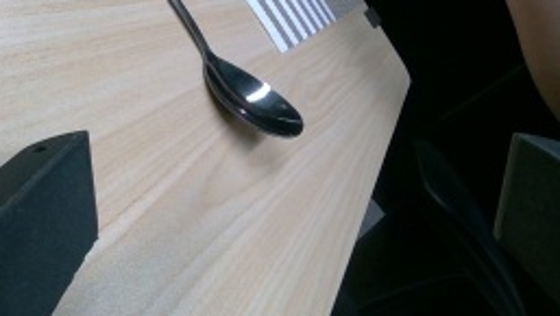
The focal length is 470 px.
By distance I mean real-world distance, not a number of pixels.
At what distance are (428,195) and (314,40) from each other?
171 mm

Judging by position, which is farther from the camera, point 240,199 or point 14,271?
point 240,199

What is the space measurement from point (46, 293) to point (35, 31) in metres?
0.092

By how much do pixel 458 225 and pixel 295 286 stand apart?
0.291 meters

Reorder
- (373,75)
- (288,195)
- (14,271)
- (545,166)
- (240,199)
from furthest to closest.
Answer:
(373,75)
(288,195)
(240,199)
(545,166)
(14,271)

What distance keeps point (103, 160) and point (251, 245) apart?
2.53 inches

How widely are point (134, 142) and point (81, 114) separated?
0.062 feet

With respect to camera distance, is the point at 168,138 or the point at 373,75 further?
the point at 373,75

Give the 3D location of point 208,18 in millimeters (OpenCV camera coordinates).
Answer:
(-35, -67, 221)

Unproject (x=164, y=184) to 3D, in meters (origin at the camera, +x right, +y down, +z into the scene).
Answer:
(-0.037, 0.008, 0.152)

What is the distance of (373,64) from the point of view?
43.5 centimetres

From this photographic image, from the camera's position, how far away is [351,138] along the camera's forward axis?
305 mm

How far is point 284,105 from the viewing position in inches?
8.03

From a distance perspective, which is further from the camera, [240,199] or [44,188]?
[240,199]

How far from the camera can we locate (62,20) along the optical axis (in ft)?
0.475

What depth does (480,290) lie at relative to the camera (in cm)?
49.3

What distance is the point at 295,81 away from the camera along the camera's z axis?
0.272 meters

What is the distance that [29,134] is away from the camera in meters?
0.119

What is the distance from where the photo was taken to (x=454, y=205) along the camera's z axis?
17.41 inches

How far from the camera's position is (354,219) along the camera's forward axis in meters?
0.253

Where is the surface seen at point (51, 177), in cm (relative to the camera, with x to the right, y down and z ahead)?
(-3.6, 0.3, 7.3)

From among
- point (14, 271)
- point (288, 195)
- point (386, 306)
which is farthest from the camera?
point (386, 306)

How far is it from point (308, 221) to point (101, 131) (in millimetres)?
106
